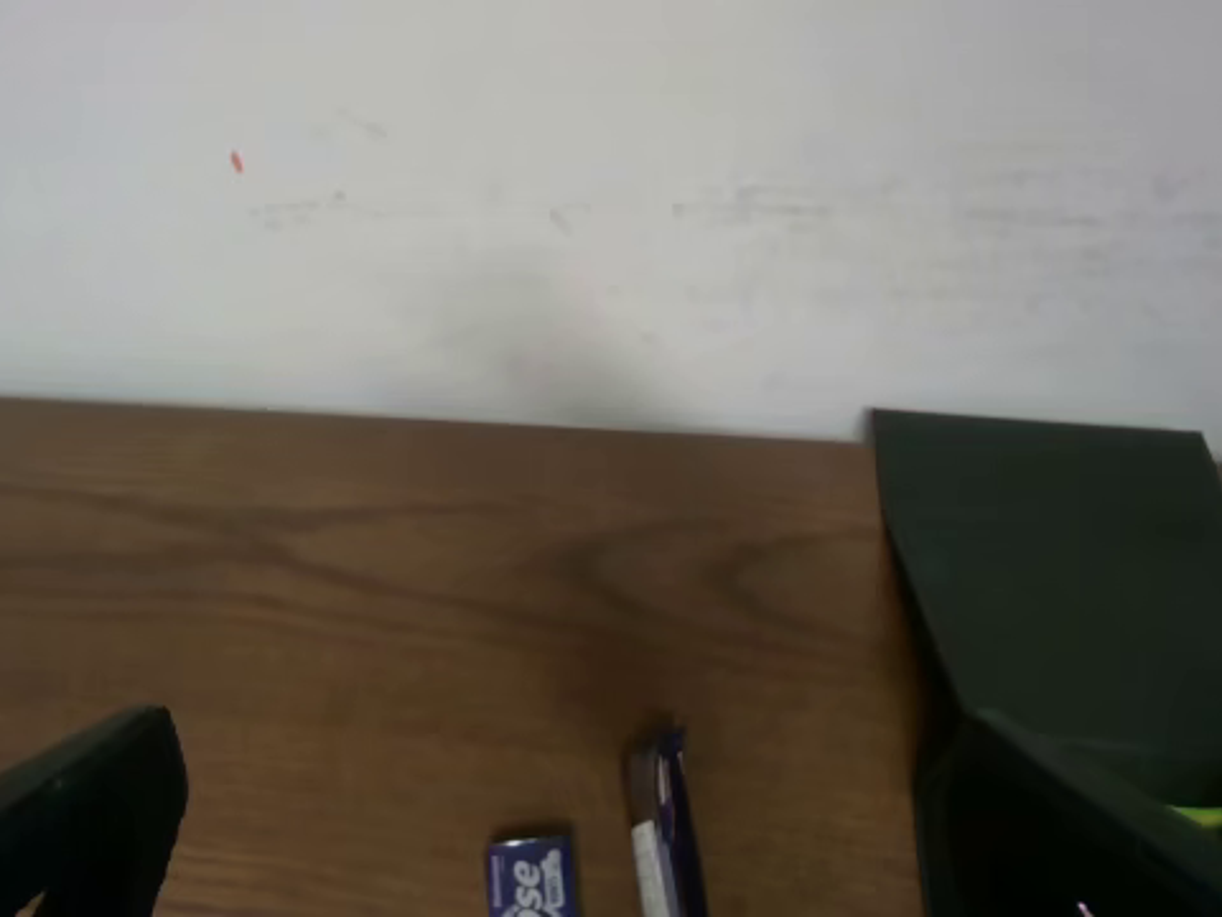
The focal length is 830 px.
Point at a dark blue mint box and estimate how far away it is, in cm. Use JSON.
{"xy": [530, 862], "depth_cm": 36.3}
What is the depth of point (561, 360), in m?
0.538
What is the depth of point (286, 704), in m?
0.438
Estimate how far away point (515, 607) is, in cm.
46.6
